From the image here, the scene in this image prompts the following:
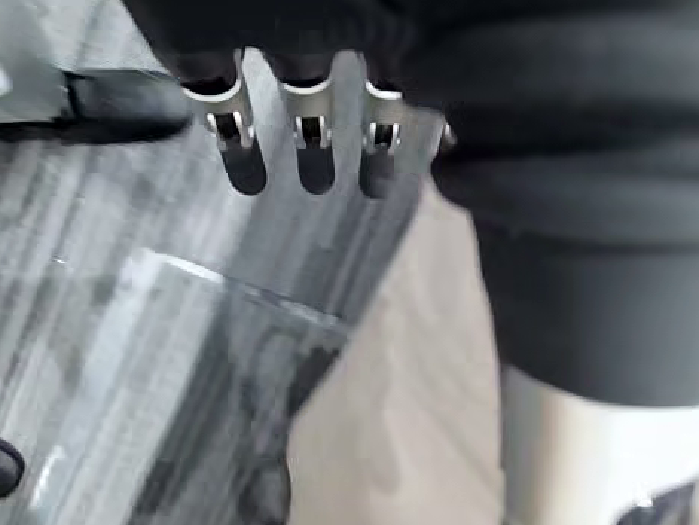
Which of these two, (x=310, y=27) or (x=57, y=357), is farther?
(x=57, y=357)

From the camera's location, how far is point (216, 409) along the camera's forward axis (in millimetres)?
561

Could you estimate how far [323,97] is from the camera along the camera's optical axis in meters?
0.148

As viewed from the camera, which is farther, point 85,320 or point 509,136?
point 85,320

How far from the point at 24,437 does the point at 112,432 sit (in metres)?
0.091

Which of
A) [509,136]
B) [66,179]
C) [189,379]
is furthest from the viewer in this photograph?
[189,379]

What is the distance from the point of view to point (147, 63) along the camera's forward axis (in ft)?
1.551

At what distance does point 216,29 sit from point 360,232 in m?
0.506

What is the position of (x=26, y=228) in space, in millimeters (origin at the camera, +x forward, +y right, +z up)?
(466, -343, 36)

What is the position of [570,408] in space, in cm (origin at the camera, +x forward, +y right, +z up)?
(6.3, 3.0, -2.0)

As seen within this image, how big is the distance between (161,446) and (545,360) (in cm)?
59.0

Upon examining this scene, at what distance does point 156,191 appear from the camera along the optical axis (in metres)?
0.498

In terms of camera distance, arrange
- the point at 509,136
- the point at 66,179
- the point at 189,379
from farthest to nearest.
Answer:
the point at 189,379 → the point at 66,179 → the point at 509,136

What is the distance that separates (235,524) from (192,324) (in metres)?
0.285

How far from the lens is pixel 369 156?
16.1 centimetres

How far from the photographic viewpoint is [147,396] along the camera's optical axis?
53.3 centimetres

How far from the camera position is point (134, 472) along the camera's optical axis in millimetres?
545

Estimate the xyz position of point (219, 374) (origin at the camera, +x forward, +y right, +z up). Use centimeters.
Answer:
(55.4, -16.2, -13.8)

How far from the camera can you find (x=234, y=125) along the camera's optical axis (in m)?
0.140

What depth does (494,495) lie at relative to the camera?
223 mm

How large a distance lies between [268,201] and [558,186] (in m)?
0.503

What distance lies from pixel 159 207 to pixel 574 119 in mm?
514

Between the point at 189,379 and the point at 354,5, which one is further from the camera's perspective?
the point at 189,379
